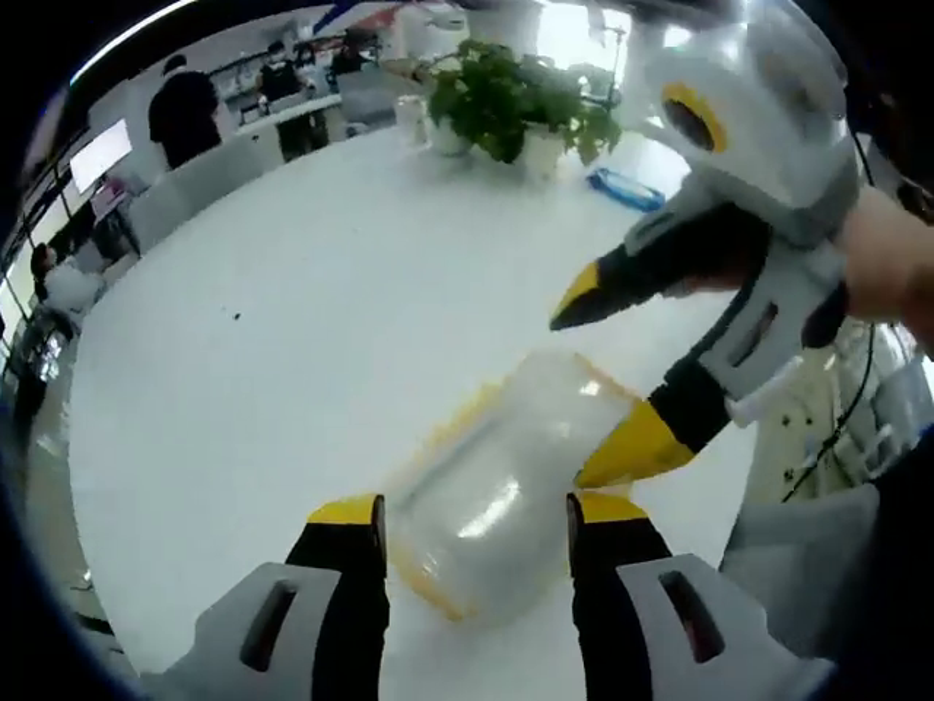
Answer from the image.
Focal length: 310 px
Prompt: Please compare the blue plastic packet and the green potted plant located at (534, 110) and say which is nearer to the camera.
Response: The green potted plant

